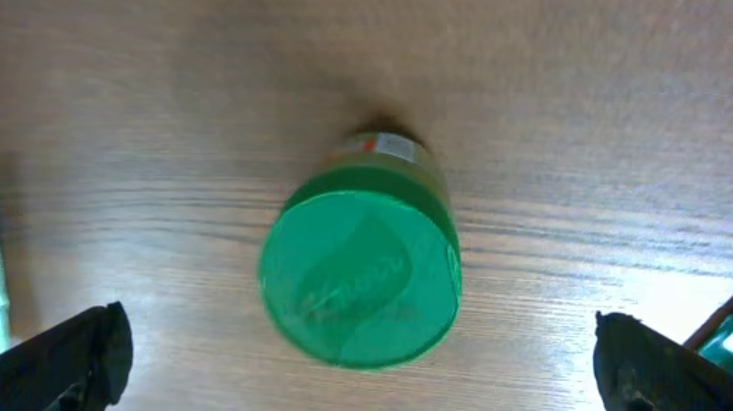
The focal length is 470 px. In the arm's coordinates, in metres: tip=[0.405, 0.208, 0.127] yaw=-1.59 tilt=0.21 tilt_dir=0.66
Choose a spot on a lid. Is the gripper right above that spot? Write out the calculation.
Lid: at (357, 273)
Going straight down, the gripper lands at: (373, 236)
Offset right in the image ≈ -0.005 m
Offset up in the image ≈ -0.012 m
Image right, in the arm's axes = (cos(yaw), sin(yaw)) = (cos(-1.59), sin(-1.59)) = (-0.019, -1.000)
Image up, in the arm's axes = (-sin(yaw), cos(yaw)) = (1.000, -0.019)
Move = offset right × image right + offset up × image up = -0.005 × (-0.019, -1.000) + (-0.012) × (1.000, -0.019) = (-0.012, 0.005) m
Target = tip + move = (0.405, 0.208) + (-0.012, 0.005) = (0.393, 0.213) m
Distance to move = √((-0.012)² + 0.005²) = 0.013 m
Lined up (within 0.02 m)? 0.013 < 0.02, so yes
